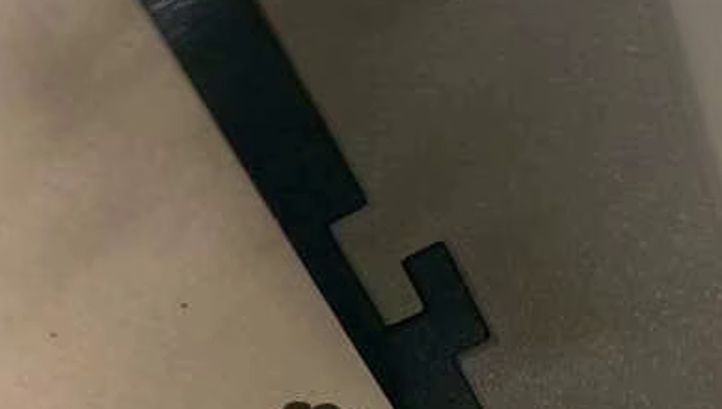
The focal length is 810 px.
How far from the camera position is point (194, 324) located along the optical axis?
198mm

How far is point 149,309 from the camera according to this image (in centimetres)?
19.5

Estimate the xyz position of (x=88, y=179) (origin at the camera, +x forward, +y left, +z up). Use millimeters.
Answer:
(179, 62, 6)

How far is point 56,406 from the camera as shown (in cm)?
20.3

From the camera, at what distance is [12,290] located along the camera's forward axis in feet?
0.615

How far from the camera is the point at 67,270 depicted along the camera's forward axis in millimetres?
188

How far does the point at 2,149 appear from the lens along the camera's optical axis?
0.174m

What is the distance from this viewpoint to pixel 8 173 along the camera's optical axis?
176 mm

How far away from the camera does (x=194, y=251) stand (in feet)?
0.621

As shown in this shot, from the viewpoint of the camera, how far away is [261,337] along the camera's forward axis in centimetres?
20.1

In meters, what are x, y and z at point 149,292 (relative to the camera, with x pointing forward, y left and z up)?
(0.193, 0.052, -0.022)
